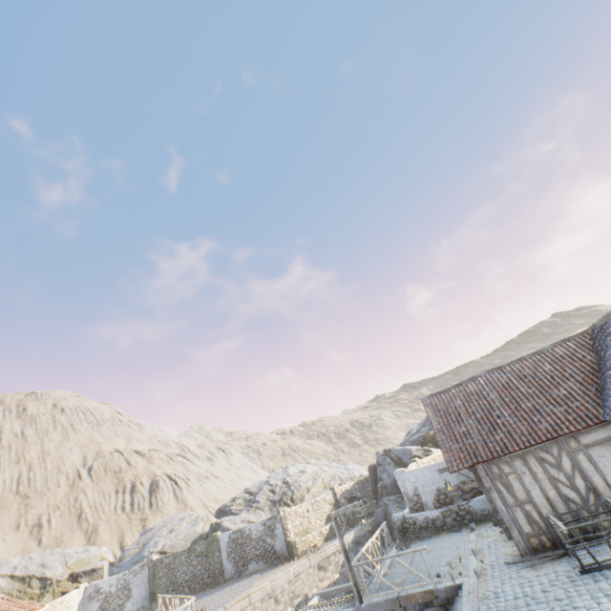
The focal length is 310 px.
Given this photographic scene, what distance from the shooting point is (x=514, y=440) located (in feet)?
37.1

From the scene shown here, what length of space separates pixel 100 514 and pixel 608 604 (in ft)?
206

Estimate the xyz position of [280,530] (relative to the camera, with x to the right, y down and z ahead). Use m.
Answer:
(-1.97, 17.55, 23.84)

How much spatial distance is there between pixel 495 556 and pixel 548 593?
3.55 m

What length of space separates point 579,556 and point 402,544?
973 cm

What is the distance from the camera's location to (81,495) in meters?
52.0

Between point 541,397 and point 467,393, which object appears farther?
point 467,393

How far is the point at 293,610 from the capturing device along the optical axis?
1838cm

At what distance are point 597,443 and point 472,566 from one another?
6077 millimetres

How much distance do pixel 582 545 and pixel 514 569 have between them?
251 cm

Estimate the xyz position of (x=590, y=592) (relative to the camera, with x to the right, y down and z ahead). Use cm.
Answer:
(696, 701, 746)

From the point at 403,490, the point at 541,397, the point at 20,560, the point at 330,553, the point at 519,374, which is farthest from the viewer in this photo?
the point at 20,560

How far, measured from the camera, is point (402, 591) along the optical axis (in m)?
11.1

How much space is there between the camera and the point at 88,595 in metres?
25.2

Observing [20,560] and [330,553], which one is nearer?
[330,553]

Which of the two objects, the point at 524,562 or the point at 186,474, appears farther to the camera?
the point at 186,474

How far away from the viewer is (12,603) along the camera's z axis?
1973 cm

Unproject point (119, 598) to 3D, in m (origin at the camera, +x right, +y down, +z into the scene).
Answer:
(-15.17, 23.90, 24.95)

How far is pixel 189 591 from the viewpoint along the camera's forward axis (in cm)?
2408

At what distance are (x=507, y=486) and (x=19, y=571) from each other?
129 feet

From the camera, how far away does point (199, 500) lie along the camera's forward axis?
5434 cm

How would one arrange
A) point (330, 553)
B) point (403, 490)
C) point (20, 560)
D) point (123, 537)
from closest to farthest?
point (403, 490), point (330, 553), point (20, 560), point (123, 537)

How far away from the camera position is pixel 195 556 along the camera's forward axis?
2497 centimetres
